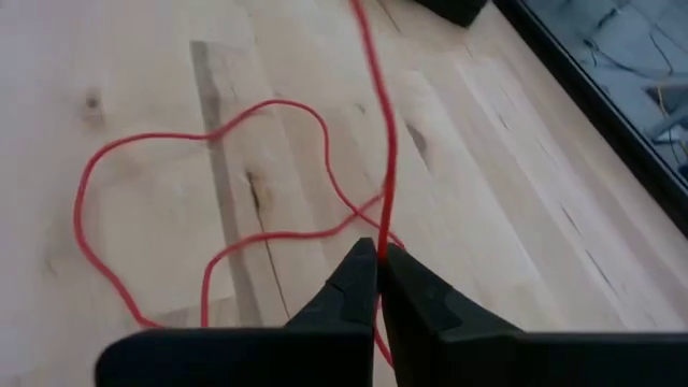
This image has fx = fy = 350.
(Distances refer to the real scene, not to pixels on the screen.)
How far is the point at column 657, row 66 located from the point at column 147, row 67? About 150.8 inches.
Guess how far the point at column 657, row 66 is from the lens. About 110.2 inches.
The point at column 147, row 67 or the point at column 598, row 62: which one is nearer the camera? The point at column 147, row 67.
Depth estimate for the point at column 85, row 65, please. About 7.2 inches.
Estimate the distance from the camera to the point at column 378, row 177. About 8.2 inches.
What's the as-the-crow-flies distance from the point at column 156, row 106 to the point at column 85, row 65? About 1.7 inches.
